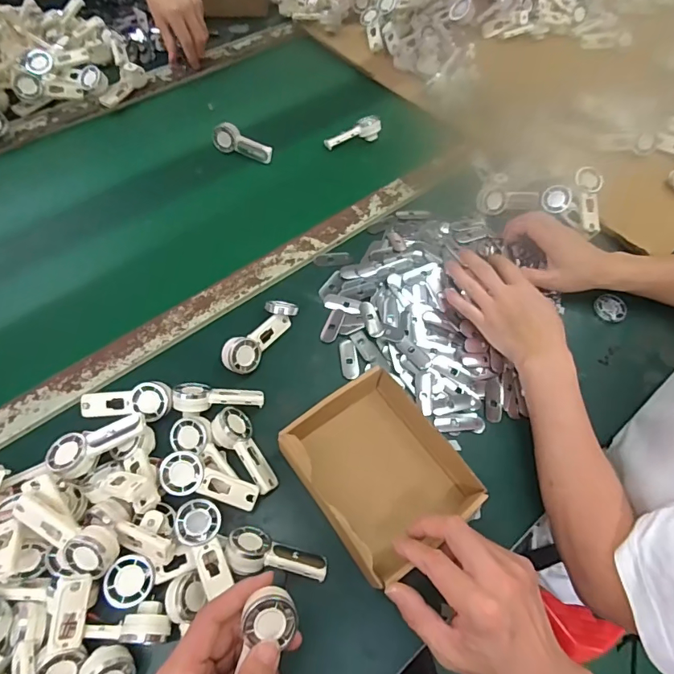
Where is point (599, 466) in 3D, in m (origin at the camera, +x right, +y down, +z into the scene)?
(0.249, 0.123, 0.438)

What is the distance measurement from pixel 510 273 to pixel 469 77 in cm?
41.8

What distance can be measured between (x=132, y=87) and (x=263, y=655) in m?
0.846

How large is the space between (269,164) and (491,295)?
0.408 m

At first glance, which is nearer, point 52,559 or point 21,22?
point 52,559

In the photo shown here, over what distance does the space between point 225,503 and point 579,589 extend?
0.338 metres

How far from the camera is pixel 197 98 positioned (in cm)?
79.2

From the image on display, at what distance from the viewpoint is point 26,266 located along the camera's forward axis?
0.617 meters

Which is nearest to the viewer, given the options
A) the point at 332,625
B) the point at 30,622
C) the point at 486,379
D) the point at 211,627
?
the point at 211,627

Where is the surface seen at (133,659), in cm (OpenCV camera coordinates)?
(-17.0, 27.0, 38.6)

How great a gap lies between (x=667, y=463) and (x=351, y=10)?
35.91 inches

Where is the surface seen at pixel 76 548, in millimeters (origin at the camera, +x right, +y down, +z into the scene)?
(-219, 178, 389)

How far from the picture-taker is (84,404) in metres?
0.488

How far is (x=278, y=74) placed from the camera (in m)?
0.840

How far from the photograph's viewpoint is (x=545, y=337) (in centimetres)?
50.1

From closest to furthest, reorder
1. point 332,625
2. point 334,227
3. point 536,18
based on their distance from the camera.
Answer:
point 332,625 → point 334,227 → point 536,18

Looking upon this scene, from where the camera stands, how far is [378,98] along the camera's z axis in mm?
811

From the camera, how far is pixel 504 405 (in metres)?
0.533

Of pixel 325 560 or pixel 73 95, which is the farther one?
pixel 73 95

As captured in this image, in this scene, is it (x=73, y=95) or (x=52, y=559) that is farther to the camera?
(x=73, y=95)

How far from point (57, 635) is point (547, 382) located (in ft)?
1.623

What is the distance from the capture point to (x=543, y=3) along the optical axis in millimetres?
840

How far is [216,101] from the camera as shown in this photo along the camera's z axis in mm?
791
